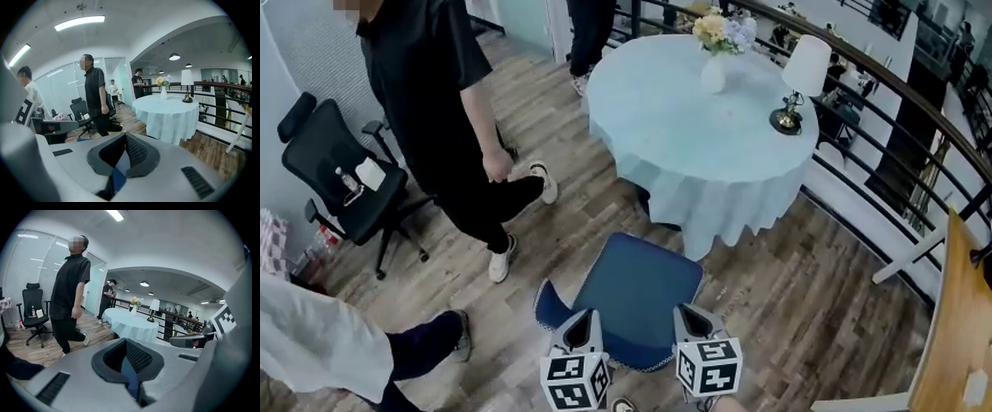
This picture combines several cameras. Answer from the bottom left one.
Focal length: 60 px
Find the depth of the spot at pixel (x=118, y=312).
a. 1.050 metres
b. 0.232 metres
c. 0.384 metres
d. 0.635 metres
a

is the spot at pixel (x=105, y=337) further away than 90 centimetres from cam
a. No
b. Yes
b

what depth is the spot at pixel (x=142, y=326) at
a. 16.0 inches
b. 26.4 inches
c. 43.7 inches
b

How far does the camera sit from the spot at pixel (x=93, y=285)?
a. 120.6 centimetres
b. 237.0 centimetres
b

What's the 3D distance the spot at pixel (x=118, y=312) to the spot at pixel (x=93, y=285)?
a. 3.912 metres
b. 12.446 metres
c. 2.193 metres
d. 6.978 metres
c

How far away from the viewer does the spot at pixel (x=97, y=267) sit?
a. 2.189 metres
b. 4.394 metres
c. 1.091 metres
a

